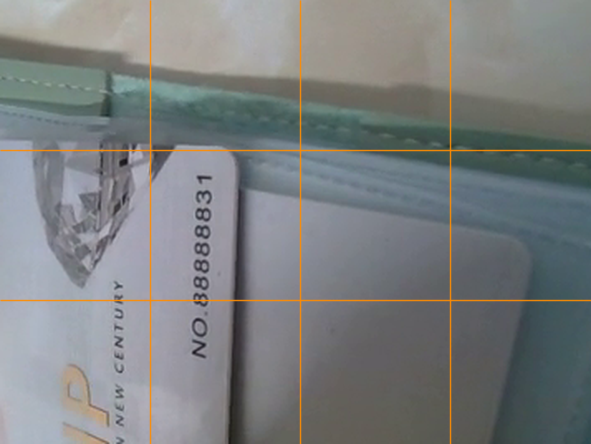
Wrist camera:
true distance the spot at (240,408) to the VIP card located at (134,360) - 1.8 cm.
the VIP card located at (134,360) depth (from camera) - 9.5 cm.
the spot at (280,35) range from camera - 9.2 cm.
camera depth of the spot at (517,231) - 7.6 cm.
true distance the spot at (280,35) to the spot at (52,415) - 7.2 cm.
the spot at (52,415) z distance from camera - 10.6 cm.
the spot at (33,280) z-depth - 10.5 cm.
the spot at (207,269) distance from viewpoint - 8.9 cm.
